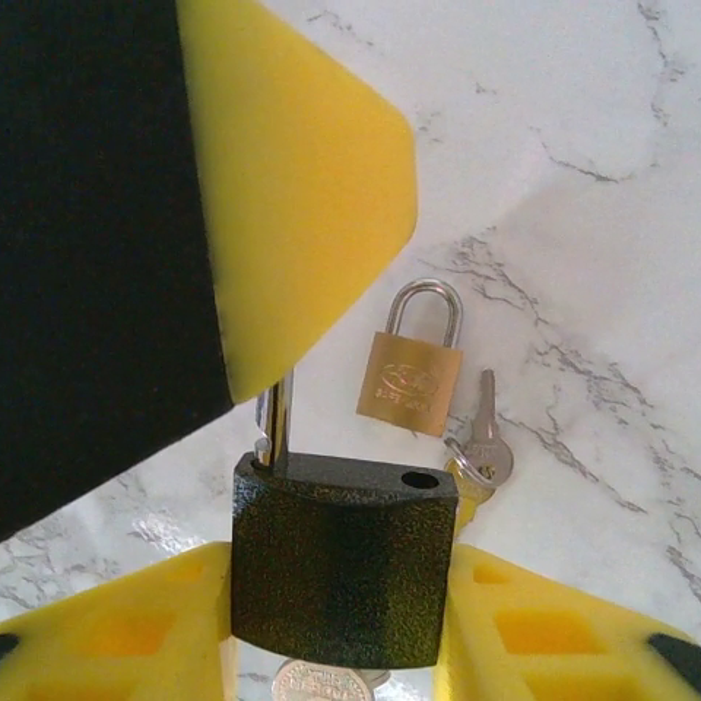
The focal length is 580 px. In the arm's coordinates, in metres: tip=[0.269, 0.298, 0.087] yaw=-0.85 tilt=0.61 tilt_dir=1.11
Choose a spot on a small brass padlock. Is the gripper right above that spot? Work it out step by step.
Small brass padlock: pixel (408, 377)
Spot straight below the gripper: (334, 577)
Gap right in the picture ≈ 0.004 m
Gap up in the picture ≈ 0.038 m
Picture right, in the arm's axes = (cos(yaw), sin(yaw)) = (cos(-0.85), sin(-0.85)) = (0.660, -0.751)
Picture up, in the arm's axes = (-sin(yaw), cos(yaw)) = (0.751, 0.660)
Move = gap right · picture right + gap up · picture up = 0.004 · (0.660, -0.751) + 0.038 · (0.751, 0.660) = (0.031, 0.022) m
Goal = tip + move = (0.269, 0.298) + (0.031, 0.022) = (0.300, 0.320) m
Distance to move = √(0.031² + 0.022²) = 0.038 m
Lined up (within 0.02 m)? 0.038 ≥ 0.02, so no
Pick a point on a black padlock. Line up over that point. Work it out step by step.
Black padlock: pixel (346, 586)
Spot straight below the gripper: (334, 577)
Gap right in the picture ≈ 0.006 m
Gap up in the picture ≈ 0.002 m
Picture right, in the arm's axes = (cos(yaw), sin(yaw)) = (cos(-0.85), sin(-0.85)) = (0.660, -0.751)
Picture up, in the arm's axes = (-sin(yaw), cos(yaw)) = (0.751, 0.660)
Move = gap right · picture right + gap up · picture up = 0.006 · (0.660, -0.751) + 0.002 · (0.751, 0.660) = (0.005, -0.003) m
Goal = tip + move = (0.269, 0.298) + (0.005, -0.003) = (0.274, 0.295) m
Distance to move = √(0.005² + (-0.003)²) = 0.006 m
Lined up to begin with (within 0.02 m)? 0.006 < 0.02, so yes
